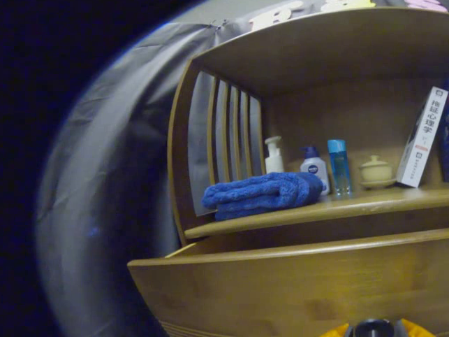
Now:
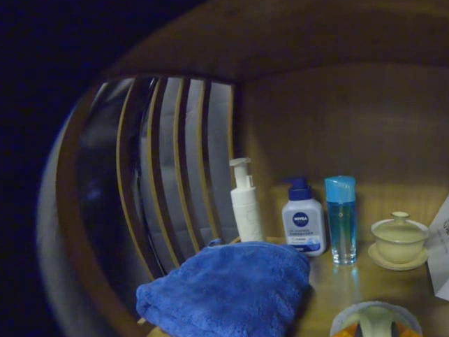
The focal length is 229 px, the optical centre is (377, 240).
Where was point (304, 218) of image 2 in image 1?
[315, 168]
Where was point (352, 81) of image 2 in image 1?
[336, 95]
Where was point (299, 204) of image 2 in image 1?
[311, 160]
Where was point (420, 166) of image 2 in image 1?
[383, 137]
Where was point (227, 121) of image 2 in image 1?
[258, 122]
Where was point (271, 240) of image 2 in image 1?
hidden
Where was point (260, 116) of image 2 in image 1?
[279, 120]
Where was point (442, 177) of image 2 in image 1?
[399, 141]
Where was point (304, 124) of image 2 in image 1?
[310, 122]
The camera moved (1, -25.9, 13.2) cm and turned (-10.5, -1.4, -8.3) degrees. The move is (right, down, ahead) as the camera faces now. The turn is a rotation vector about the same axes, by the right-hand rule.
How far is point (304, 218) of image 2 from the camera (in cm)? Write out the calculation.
Match in image 1: (315, 168)
Lens distortion: too large to triangulate
Estimated depth ~ 32.2 cm
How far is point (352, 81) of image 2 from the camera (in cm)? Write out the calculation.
Match in image 1: (336, 95)
Lens distortion: too large to triangulate
Estimated depth ~ 27.6 cm
